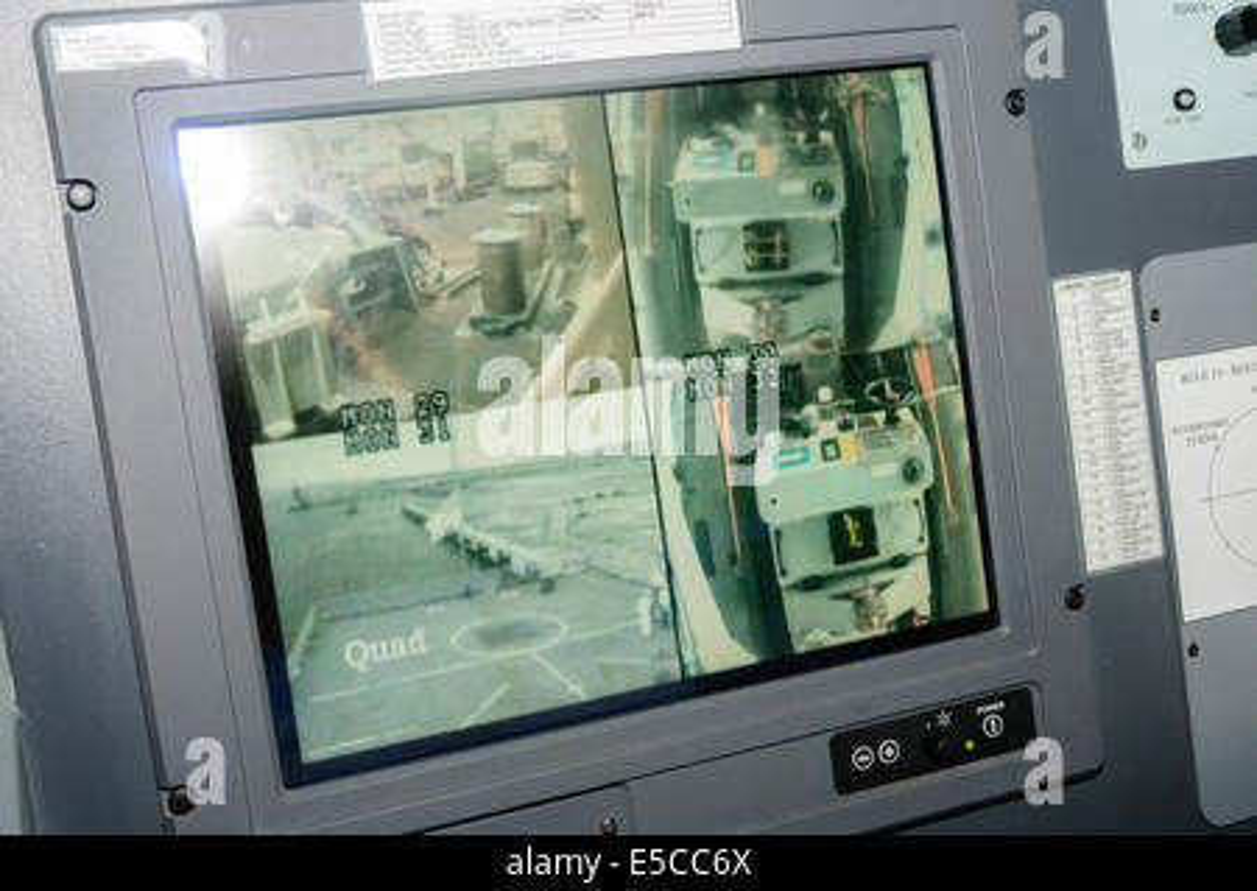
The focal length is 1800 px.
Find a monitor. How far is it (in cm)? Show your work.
Pixel: (587, 400)
Edges: (236, 456), (956, 339)
Size in pixels = sqrt((956 - 236)^2 + (456 - 339)^2) = 729 px
True size ≈ 35.3 cm
Distance from the camera = focal length * true size / size in pixels = 1800 * 35.3 / 729 = 87.2 cm
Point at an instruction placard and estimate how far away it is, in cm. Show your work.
Pixel: (1110, 420)
Edges: (1093, 277), (1124, 565)
Size in pixels = sqrt((1124 - 1093)^2 + (565 - 277)^2) = 290 px
True size ≈ 15.7 cm
Distance from the camera = focal length * true size / size in pixels = 1800 * 15.7 / 290 = 97.4 cm
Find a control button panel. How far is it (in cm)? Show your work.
Pixel: (931, 741)
Edges: (833, 766), (1032, 713)
Size in pixels = sqrt((1032 - 833)^2 + (766 - 713)^2) = 206 px
True size ≈ 10.5 cm
Distance from the camera = focal length * true size / size in pixels = 1800 * 10.5 / 206 = 91.7 cm
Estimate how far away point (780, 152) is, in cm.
89.3
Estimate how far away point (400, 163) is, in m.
0.844
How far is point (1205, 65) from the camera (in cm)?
99.2
